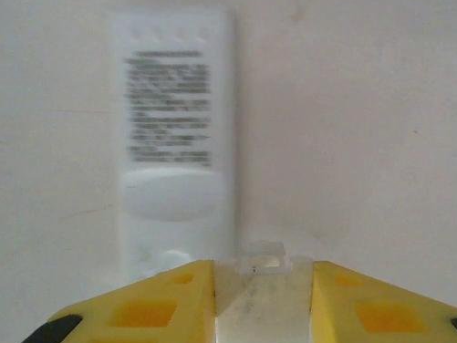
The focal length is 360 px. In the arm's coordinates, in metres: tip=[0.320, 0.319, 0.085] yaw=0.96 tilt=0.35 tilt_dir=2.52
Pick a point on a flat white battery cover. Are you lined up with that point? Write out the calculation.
Flat white battery cover: at (262, 311)
Spot straight below the gripper: (265, 279)
Gap right in the picture ≈ 0.000 m
Gap up in the picture ≈ -0.005 m
Picture right, in the arm's axes = (cos(yaw), sin(yaw)) = (cos(0.96), sin(0.96)) = (0.574, 0.819)
Picture up, in the arm's axes = (-sin(yaw), cos(yaw)) = (-0.819, 0.574)
Move = gap right × picture right + gap up × picture up = 0.000 × (0.574, 0.819) + (-0.005) × (-0.819, 0.574) = (0.004, -0.003) m
Goal = tip + move = (0.320, 0.319) + (0.004, -0.003) = (0.324, 0.316) m
Length of the move = √(0.004² + (-0.003)²) = 0.005 m
Lined up (within 0.02 m)? 0.005 < 0.02, so yes
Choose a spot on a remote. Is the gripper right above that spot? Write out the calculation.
Remote: at (175, 151)
Spot straight below the gripper: (265, 279)
Gap right in the picture ≈ -0.034 m
Gap up in the picture ≈ 0.028 m
Picture right, in the arm's axes = (cos(yaw), sin(yaw)) = (cos(0.96), sin(0.96)) = (0.574, 0.819)
Picture up, in the arm's axes = (-sin(yaw), cos(yaw)) = (-0.819, 0.574)
Move = gap right × picture right + gap up × picture up = -0.034 × (0.574, 0.819) + 0.028 × (-0.819, 0.574) = (-0.042, -0.012) m
Goal = tip + move = (0.320, 0.319) + (-0.042, -0.012) = (0.278, 0.307) m
Length of the move = √((-0.042)² + (-0.012)²) = 0.044 m
Lined up (within 0.02 m)? 0.044 ≥ 0.02, so no
